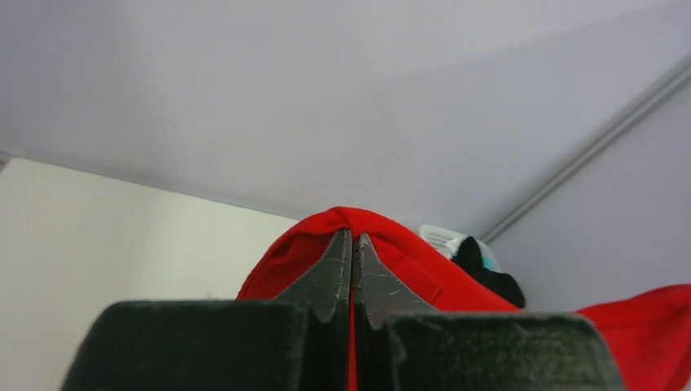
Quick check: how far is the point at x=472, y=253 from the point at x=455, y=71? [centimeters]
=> 42.4
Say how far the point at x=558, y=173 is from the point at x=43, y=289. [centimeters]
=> 108.6
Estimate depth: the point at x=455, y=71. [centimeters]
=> 65.7
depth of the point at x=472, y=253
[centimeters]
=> 83.9
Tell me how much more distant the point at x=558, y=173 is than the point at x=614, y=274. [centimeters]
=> 15.1
